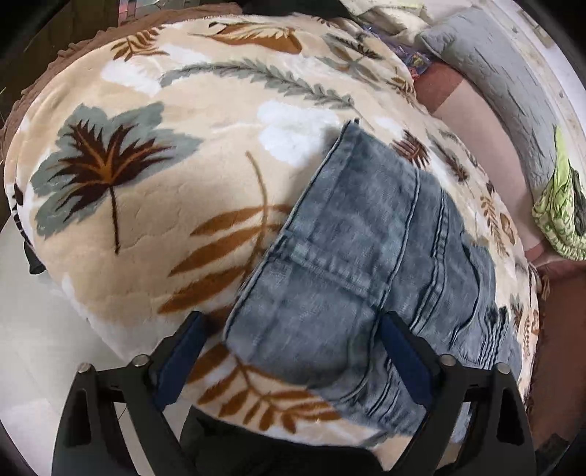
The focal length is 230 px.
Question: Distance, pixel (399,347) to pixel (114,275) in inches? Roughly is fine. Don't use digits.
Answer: six inches

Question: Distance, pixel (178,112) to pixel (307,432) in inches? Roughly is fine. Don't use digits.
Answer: ten inches

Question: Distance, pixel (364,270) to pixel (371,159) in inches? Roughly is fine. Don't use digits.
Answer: three inches

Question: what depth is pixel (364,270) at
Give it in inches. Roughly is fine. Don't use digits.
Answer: four inches

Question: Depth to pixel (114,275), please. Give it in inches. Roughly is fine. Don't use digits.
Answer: four inches

